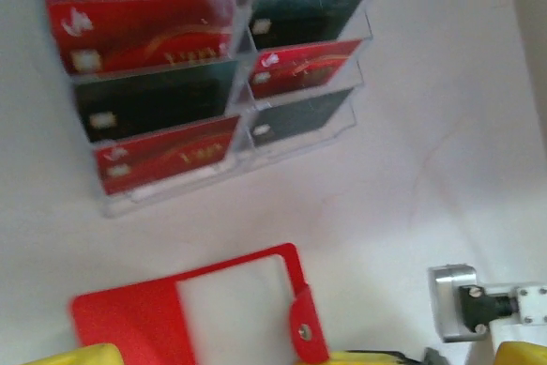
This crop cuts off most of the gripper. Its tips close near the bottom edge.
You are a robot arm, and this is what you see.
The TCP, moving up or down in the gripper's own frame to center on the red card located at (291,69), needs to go 5.9 centimeters up.
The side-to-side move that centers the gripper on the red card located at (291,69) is 0.9 centimeters left.
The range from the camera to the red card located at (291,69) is 24.6 centimeters.
